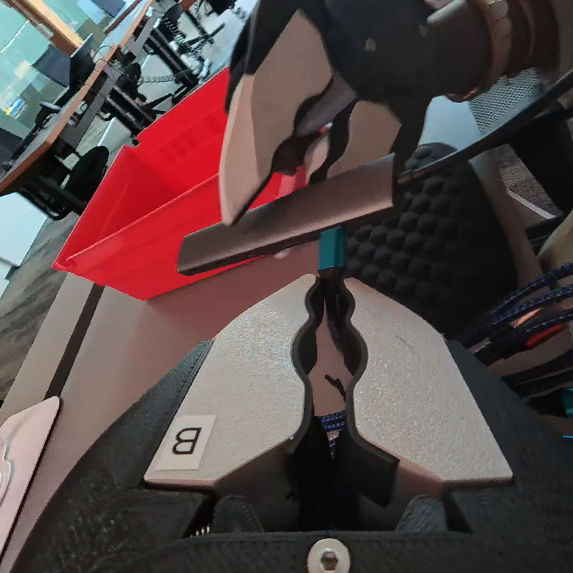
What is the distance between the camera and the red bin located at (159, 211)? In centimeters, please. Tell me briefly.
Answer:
Around 33 cm.
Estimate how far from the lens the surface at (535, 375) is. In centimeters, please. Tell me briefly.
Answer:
That's 11 cm.
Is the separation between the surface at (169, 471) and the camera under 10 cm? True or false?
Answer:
True.
